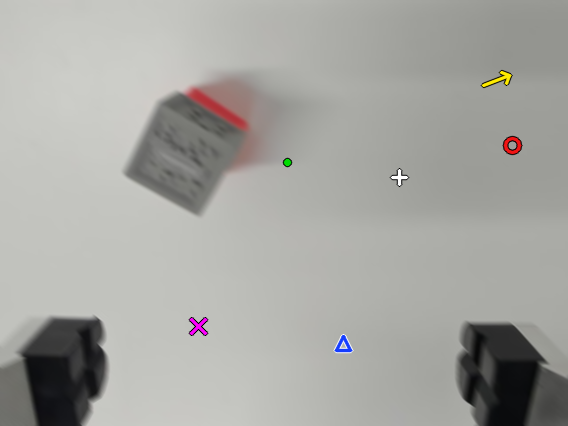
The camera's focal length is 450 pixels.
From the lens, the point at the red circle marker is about 38.7 cm away.
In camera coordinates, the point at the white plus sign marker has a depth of 39.8 cm.
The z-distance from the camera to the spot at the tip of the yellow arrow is 36.7 cm.
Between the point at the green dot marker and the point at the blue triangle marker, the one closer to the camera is the point at the green dot marker.
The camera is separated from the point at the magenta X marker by 45.9 cm.
